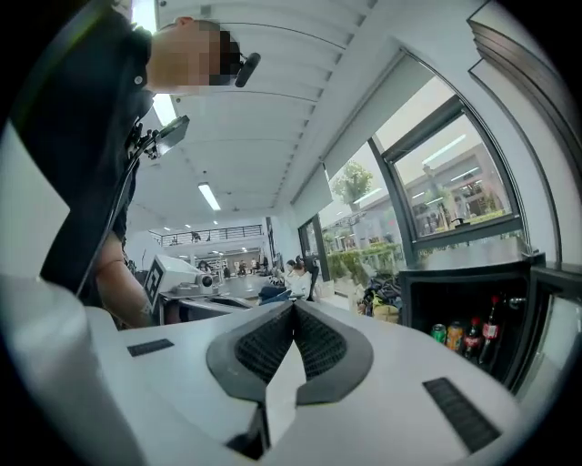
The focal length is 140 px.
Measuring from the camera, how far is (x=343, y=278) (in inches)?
80.87

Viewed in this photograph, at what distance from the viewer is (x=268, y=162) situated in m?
2.327

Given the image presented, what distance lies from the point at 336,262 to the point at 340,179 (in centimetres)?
130.1

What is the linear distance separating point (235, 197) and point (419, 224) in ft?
11.630

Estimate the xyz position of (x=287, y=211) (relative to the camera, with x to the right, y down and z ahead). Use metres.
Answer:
(-0.132, -0.556, 3.507)

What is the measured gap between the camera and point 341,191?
180.9 cm

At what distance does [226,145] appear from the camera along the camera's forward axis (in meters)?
1.721

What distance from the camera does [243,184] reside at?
2819 millimetres

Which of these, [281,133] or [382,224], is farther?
[281,133]

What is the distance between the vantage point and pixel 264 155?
2123 millimetres

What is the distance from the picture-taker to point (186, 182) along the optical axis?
2.176 metres

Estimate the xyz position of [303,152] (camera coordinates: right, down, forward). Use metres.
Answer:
(0.160, -1.254, 1.951)

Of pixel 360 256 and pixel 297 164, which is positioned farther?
pixel 297 164

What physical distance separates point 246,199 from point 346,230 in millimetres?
2735

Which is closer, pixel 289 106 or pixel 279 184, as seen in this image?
pixel 289 106

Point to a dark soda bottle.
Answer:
(491, 329)

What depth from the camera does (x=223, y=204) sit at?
11.232ft

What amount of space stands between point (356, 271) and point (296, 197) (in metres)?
2.185
